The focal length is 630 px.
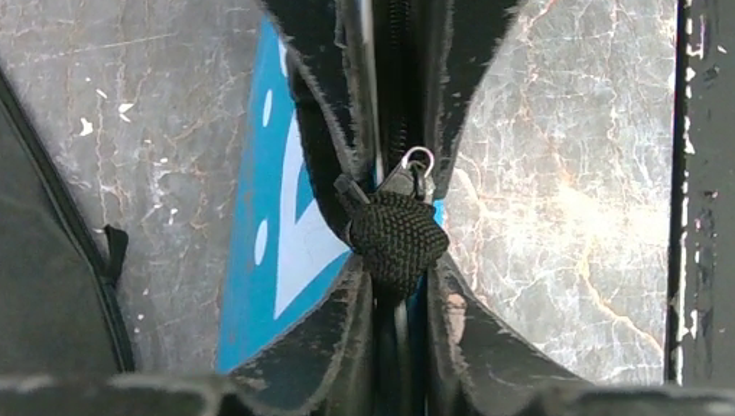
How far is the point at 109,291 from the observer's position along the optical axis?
0.343 metres

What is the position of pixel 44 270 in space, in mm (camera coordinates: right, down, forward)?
(-168, 32, 338)

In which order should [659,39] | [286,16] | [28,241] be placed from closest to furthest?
[286,16] → [28,241] → [659,39]

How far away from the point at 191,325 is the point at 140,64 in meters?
0.162

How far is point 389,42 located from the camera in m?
0.124

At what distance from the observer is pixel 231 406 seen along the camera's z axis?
39mm

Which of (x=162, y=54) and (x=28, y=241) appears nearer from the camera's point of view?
(x=28, y=241)

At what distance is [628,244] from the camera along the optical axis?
353 millimetres

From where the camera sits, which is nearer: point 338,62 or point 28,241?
point 338,62

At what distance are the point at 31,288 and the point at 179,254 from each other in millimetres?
74

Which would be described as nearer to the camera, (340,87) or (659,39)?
(340,87)

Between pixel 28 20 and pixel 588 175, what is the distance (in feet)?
1.169

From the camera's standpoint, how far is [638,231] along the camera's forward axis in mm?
354

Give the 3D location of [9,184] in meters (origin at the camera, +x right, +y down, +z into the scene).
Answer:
(-0.194, -0.013, 0.350)

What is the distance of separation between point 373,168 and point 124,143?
0.930 feet

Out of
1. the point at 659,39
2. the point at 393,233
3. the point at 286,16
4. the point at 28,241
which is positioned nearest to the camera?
the point at 286,16

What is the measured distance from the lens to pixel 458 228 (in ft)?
1.173

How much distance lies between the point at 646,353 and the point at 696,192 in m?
0.100

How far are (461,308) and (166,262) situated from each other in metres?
0.286

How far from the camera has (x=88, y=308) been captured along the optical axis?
0.336 metres

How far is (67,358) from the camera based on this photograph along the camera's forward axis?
0.328 meters

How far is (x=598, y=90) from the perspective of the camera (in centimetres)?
37.4

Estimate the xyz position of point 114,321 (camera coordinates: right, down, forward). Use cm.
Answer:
(-13.1, 5.9, 33.7)
